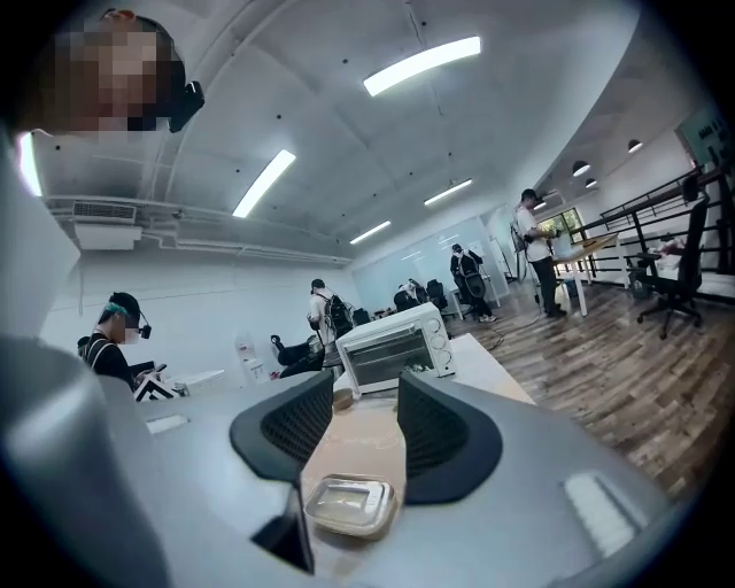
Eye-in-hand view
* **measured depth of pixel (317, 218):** 4.27 metres
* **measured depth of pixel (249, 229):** 3.15 metres
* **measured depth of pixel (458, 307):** 3.95 metres
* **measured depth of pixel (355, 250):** 5.63 metres
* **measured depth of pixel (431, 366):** 0.57 metres
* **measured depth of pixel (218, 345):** 2.20 metres
